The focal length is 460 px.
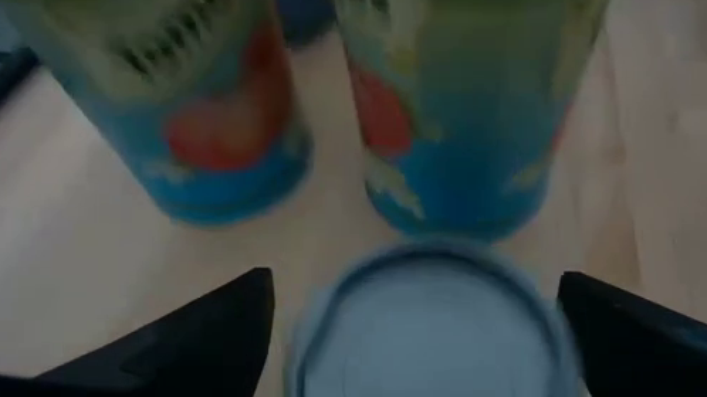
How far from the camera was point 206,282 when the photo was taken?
325 millimetres

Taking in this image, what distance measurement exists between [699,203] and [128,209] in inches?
17.01

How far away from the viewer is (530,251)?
1.010 ft

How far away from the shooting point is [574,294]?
0.098 meters

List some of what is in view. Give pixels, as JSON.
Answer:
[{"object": "seventh can", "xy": [433, 355]}, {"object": "cans", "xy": [178, 78]}]

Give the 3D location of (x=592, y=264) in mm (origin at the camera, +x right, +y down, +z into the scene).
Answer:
(161, 44, 296)

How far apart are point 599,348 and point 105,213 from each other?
1.239 feet

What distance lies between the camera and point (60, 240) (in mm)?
365

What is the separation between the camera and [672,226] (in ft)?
1.003

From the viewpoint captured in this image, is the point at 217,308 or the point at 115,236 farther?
the point at 115,236

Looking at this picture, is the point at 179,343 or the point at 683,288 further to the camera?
the point at 683,288

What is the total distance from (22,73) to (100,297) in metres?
0.308

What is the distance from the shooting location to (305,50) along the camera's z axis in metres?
0.474

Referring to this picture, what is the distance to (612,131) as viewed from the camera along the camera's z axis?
0.363m

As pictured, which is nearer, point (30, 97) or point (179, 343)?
point (179, 343)

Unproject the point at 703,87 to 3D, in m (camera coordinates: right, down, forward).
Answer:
(0.304, -0.097, 0.380)

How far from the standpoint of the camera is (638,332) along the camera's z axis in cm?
7.6

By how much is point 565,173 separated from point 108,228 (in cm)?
35.5
